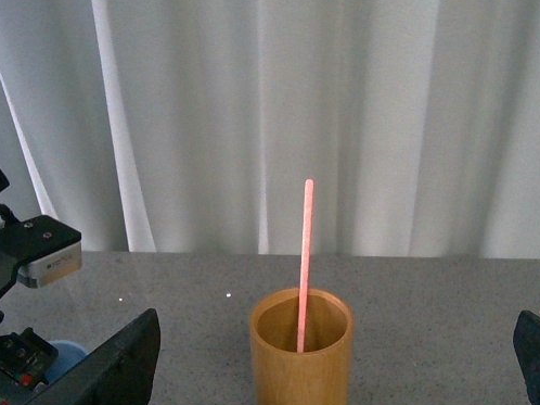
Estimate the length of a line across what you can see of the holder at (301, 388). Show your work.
Physical span ≈ 7.4 cm
Opposite edges: (254, 375), (348, 375)
Span in the image = 348 - 254 = 94 px
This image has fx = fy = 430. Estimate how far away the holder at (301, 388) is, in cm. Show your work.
Distance from the camera = focal length · physical span / span in the image = 430 · 7.4 / 94 = 33.9 cm
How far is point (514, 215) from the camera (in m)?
0.614
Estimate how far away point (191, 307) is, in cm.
55.0
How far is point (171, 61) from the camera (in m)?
0.525
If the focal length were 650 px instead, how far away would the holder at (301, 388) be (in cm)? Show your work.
Distance from the camera = focal length · physical span / span in the image = 650 · 7.4 / 94 = 51.2 cm
